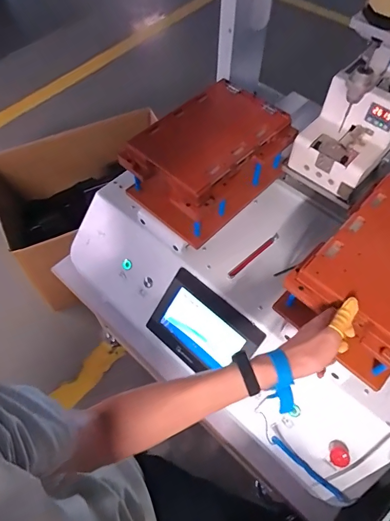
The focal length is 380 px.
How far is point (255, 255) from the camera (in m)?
0.722
